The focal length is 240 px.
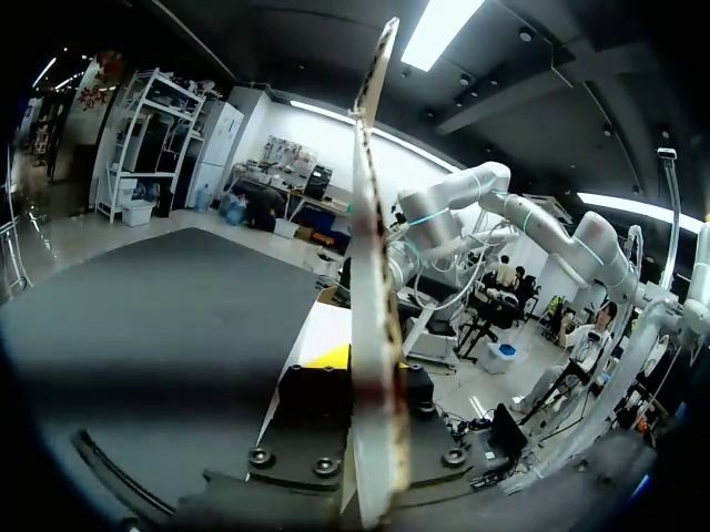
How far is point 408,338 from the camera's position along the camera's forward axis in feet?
5.233

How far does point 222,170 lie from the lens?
3684mm

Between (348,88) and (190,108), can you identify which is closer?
(190,108)

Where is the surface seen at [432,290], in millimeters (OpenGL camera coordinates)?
(470, -193, -1406)

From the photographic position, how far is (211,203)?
12.474 ft

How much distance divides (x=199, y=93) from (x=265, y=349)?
388.3cm

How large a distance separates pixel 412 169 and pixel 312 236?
8.277ft

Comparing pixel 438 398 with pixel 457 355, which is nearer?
pixel 438 398

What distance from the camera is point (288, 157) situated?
14.609 feet

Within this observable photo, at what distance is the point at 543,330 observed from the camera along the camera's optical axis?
15.595ft

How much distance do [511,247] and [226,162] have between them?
6.530m

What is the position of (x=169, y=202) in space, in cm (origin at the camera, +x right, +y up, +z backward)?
(-260.1, 80.3, -240.5)

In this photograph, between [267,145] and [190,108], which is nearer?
[190,108]

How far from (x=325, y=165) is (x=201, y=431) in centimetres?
489.6

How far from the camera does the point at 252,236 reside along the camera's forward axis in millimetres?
3252

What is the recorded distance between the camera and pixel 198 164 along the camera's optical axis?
2.917m

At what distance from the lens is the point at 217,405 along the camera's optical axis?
18.9 centimetres

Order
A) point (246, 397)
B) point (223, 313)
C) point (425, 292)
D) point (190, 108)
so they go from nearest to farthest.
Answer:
point (246, 397) < point (223, 313) < point (425, 292) < point (190, 108)

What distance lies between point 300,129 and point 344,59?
1.890m

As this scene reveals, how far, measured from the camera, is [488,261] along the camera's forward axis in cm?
159.9

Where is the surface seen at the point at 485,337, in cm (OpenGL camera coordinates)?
(182.9, -110.5, -285.1)

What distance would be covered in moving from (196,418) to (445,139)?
5167 mm

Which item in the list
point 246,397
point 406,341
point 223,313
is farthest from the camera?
point 406,341
